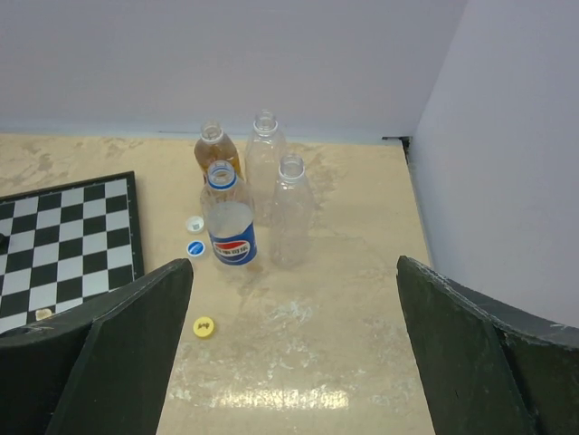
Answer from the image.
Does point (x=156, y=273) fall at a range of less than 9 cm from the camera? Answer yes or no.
No
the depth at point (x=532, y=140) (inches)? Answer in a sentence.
Point (x=532, y=140) has a depth from the camera of 15.6 in.
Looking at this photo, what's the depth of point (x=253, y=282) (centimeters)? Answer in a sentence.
The depth of point (x=253, y=282) is 55.1 cm.
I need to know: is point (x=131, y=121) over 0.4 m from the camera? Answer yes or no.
Yes
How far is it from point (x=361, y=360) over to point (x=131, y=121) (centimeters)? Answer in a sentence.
As the crow flies, point (x=361, y=360) to point (x=131, y=121) is 63.7 cm.
